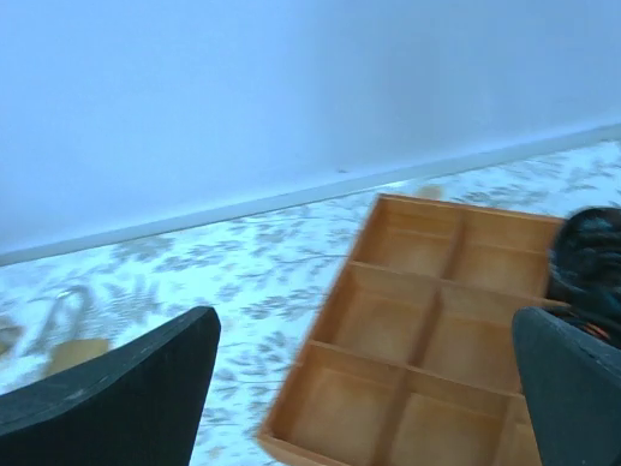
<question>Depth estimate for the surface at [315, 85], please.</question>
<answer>Approx. 540mm.</answer>
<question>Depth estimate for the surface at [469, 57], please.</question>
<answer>Approx. 515mm.</answer>
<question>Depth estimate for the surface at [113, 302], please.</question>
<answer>Approx. 594mm.</answer>
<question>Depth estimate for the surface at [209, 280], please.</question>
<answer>Approx. 574mm.</answer>
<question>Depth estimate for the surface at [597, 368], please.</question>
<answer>Approx. 90mm.</answer>
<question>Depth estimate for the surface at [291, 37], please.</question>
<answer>Approx. 504mm.</answer>
